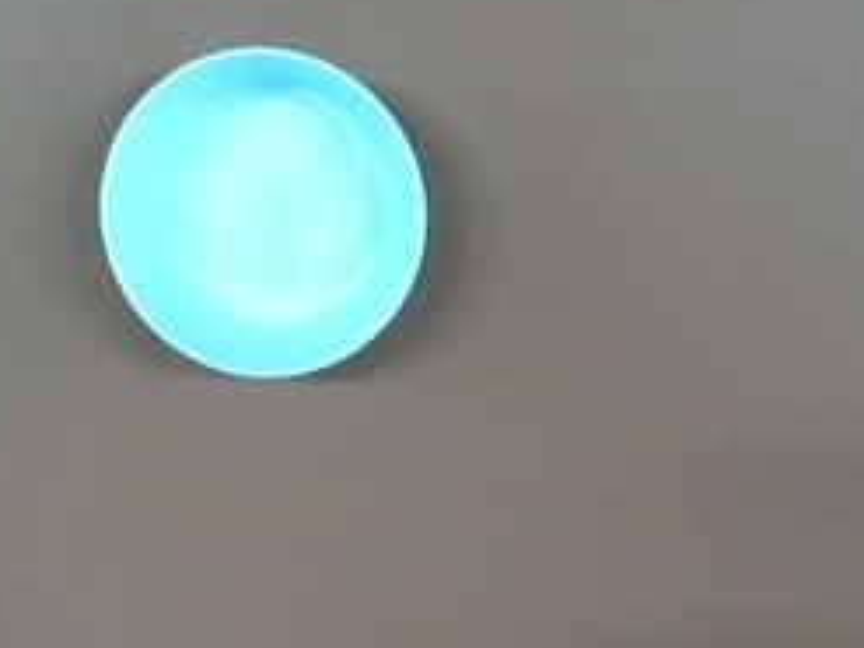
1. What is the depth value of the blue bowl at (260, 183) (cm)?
Its depth is about 53.5 cm.
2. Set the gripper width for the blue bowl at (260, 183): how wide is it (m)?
I'd estimate 0.119 m.
